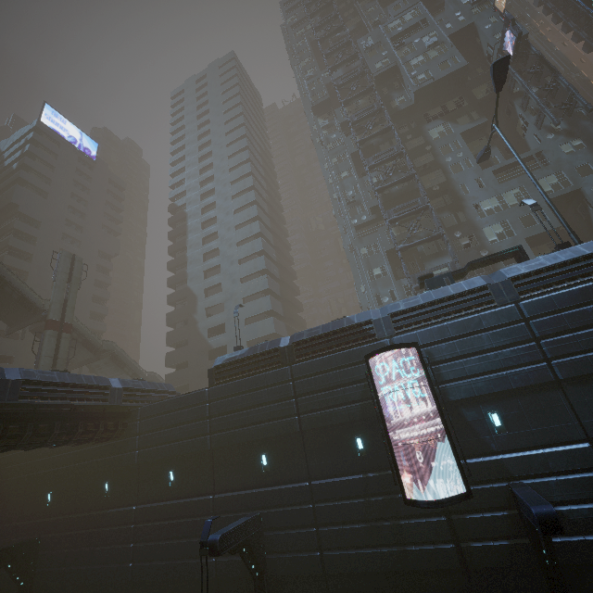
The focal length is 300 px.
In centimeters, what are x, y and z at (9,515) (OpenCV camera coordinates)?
(-2238, 1710, 2314)

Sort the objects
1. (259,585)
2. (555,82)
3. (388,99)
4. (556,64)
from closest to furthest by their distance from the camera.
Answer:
1. (259,585)
2. (555,82)
3. (388,99)
4. (556,64)

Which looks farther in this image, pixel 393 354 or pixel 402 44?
pixel 402 44

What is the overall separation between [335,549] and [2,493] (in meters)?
28.4

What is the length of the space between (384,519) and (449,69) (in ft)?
144

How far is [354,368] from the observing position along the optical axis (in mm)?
15992

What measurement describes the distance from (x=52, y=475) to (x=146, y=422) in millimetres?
9670

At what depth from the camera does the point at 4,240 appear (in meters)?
41.5

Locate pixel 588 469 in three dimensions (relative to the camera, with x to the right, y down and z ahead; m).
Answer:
(11.11, 6.57, 11.27)

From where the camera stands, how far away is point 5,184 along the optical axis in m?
45.9

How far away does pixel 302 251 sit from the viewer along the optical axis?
74.1m

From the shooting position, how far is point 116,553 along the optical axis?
18062 millimetres

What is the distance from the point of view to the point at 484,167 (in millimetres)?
33156

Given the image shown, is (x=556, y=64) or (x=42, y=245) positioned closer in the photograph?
(x=42, y=245)

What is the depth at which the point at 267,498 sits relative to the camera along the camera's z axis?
15562 millimetres

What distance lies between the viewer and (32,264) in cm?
4244

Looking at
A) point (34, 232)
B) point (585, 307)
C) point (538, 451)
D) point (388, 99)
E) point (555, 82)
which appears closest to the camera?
point (538, 451)

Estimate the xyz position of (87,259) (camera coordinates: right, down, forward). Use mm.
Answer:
(-35609, -6237, 50531)

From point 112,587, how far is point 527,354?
26.2 m

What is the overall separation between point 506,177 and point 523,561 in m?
33.1

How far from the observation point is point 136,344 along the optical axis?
79.3 meters

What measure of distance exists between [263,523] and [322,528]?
3.21 m

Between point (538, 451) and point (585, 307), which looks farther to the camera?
point (585, 307)
